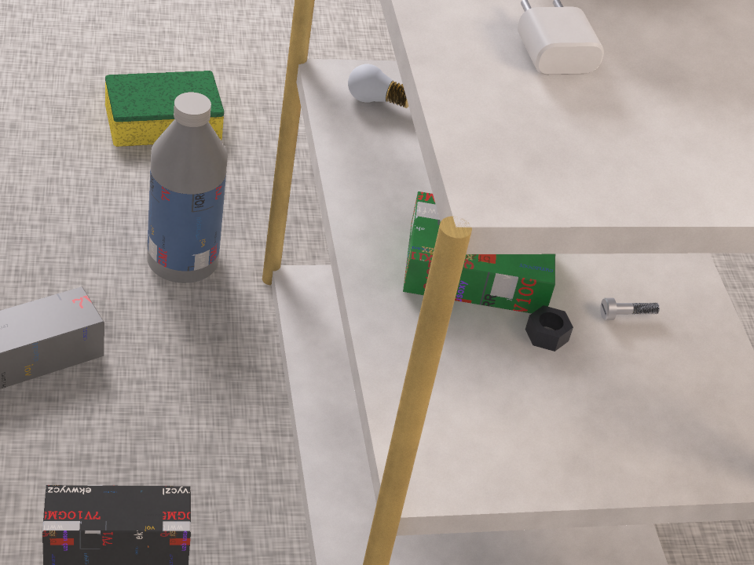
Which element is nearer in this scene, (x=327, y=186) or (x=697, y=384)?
(x=697, y=384)

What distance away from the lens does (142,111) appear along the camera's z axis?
4.576 ft

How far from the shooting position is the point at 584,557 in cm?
111.0

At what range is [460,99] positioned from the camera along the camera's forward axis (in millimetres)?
748

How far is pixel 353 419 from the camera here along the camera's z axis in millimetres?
1178

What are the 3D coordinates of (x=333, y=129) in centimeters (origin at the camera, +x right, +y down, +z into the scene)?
(-3.2, -11.4, 108.1)

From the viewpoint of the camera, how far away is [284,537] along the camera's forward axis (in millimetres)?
1107

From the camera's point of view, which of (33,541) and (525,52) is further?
(33,541)

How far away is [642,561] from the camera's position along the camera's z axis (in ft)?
3.658

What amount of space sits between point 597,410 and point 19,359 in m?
0.492

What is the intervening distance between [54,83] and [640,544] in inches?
29.51

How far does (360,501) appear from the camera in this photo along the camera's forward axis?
3.670ft

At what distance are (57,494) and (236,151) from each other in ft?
1.946

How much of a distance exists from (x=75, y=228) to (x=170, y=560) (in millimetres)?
486

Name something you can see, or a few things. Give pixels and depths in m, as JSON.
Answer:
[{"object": "bolt", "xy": [625, 308], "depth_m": 0.969}, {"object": "bulb", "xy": [375, 86], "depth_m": 1.091}]

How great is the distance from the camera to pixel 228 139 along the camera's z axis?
1.441m

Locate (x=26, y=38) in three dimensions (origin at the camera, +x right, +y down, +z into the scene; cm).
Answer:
(-36.6, -25.5, 151.4)
